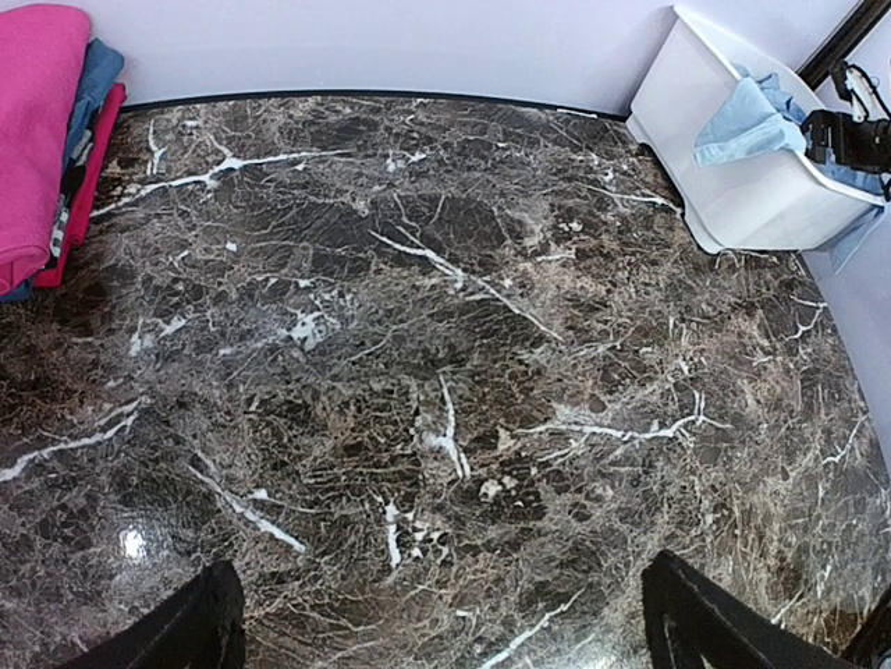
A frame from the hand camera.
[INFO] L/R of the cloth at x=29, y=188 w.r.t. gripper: Left.
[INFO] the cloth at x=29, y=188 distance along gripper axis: 0.16 m.
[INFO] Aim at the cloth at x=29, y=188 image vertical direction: Up.
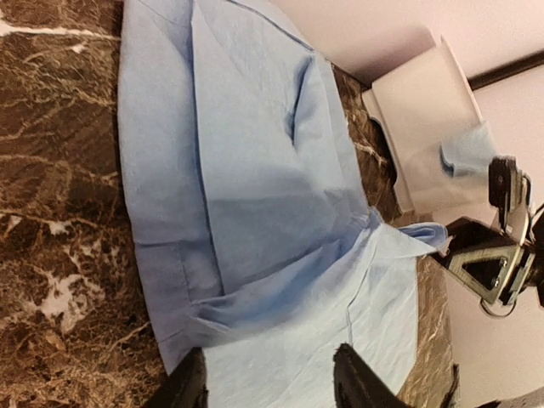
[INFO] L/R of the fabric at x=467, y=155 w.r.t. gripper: Right.
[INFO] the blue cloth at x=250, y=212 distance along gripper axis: 0.10 m.
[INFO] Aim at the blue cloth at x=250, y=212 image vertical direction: Up.
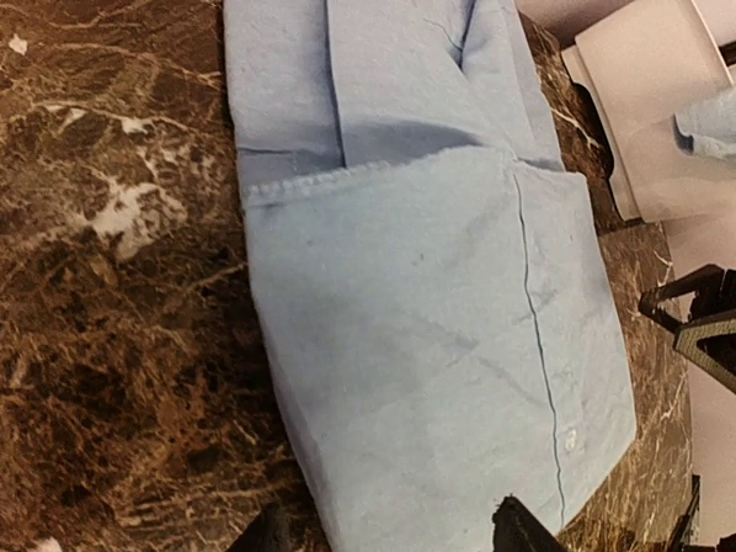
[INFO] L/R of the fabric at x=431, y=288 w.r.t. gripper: Right.
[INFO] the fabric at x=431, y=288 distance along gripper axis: 0.08 m.
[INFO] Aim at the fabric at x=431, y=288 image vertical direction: Up.
